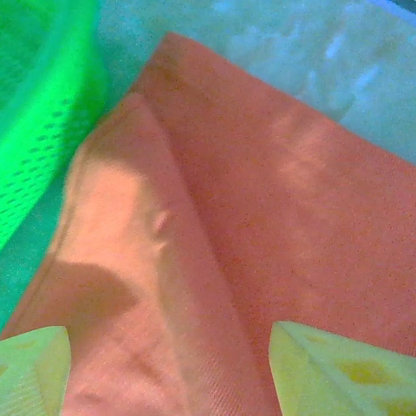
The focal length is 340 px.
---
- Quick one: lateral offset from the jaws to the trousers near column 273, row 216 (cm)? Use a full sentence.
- The lateral offset of the trousers near column 273, row 216 from the gripper fingertips is 5.9 centimetres right.
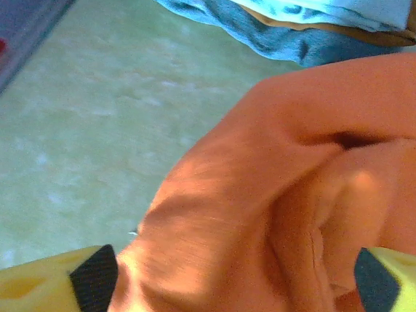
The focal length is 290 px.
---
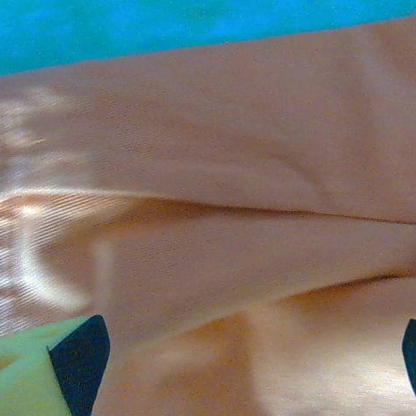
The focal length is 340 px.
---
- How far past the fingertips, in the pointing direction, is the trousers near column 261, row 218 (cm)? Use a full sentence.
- Along where the gripper points, the separation between its tips and the trousers near column 261, row 218 is 9.7 centimetres.
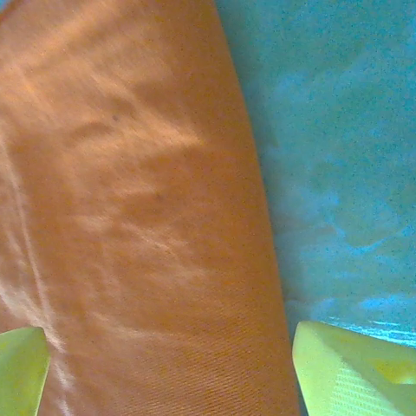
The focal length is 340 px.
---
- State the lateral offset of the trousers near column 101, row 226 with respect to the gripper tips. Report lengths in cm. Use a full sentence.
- Lining my fingers up with the trousers near column 101, row 226 takes a sideways move of 3.5 centimetres left.
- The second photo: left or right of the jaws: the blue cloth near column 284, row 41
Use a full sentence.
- The lateral correction needed for the blue cloth near column 284, row 41 is to the right.
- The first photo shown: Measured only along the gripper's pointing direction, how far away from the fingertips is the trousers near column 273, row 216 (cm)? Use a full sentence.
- For the fingertips to be even with the trousers near column 273, row 216, the arm must advance 10.0 centimetres.
